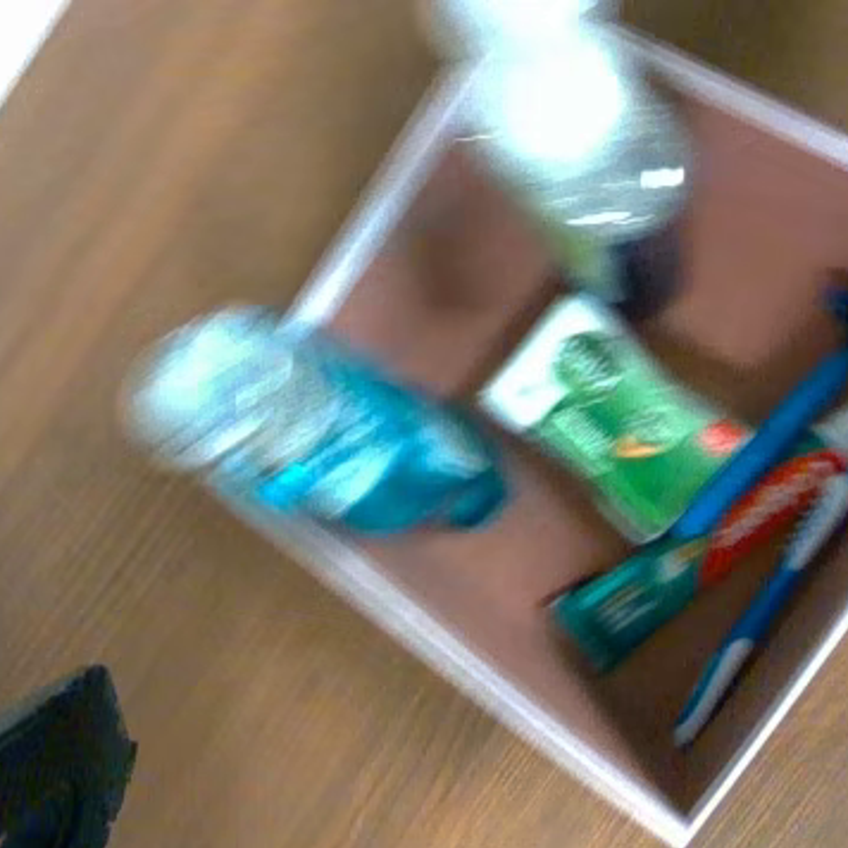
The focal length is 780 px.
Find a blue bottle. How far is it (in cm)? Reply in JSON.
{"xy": [267, 413], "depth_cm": 17.0}
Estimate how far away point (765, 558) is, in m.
0.30
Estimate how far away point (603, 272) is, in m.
0.27
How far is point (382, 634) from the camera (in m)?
0.34
